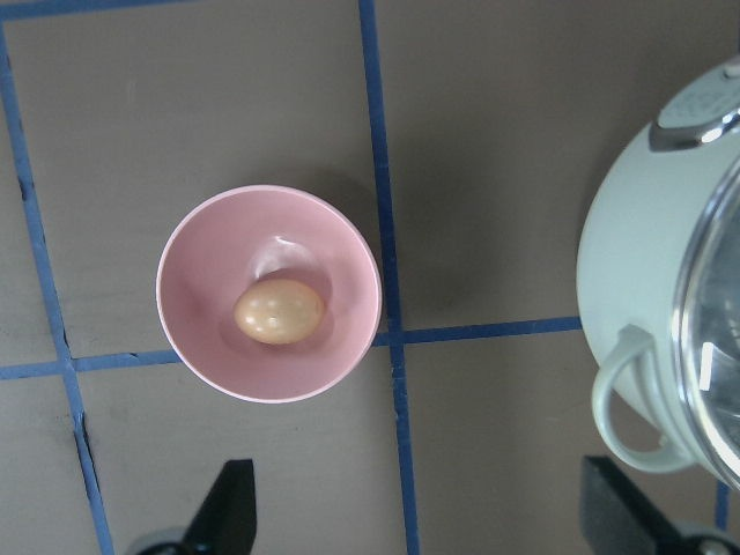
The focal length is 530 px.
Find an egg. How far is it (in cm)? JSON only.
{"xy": [279, 311], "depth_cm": 34.3}
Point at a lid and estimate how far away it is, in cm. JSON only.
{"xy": [708, 419], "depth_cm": 24.8}
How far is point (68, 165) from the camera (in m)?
0.359
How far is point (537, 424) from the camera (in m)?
0.396
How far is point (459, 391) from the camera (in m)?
0.391
